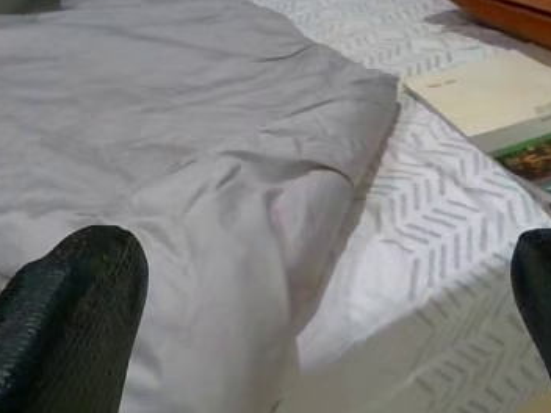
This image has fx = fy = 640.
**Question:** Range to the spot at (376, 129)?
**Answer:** The spot at (376, 129) sits about 616 mm away.

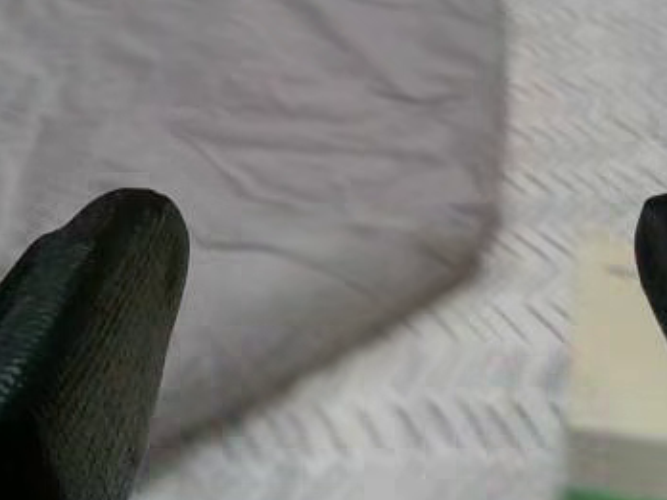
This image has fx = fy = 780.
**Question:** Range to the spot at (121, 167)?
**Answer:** The spot at (121, 167) sits about 612 mm away.

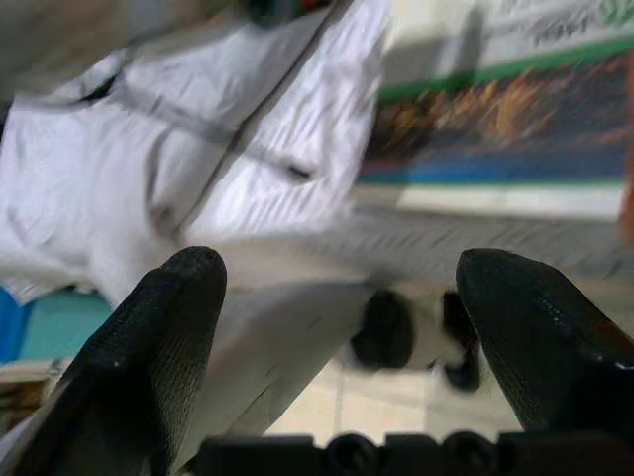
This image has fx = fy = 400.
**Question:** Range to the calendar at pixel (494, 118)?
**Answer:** The calendar at pixel (494, 118) sits about 254 mm away.

